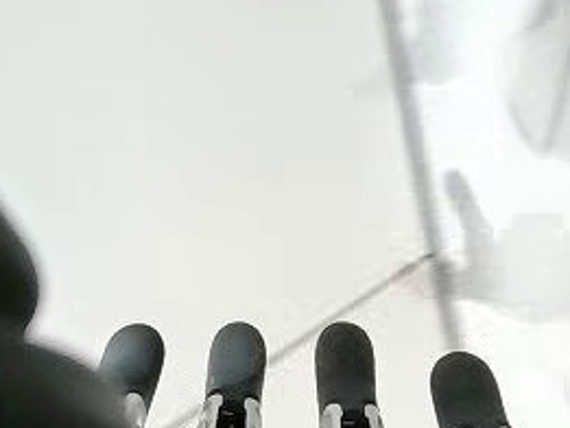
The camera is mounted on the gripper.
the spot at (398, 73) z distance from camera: 49 cm
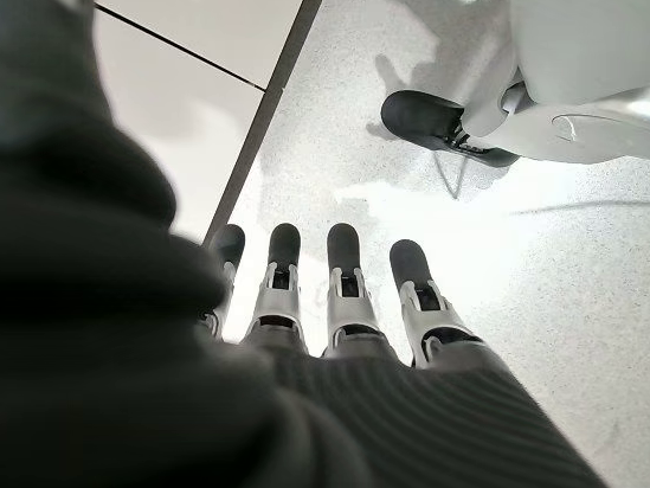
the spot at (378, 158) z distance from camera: 50 cm
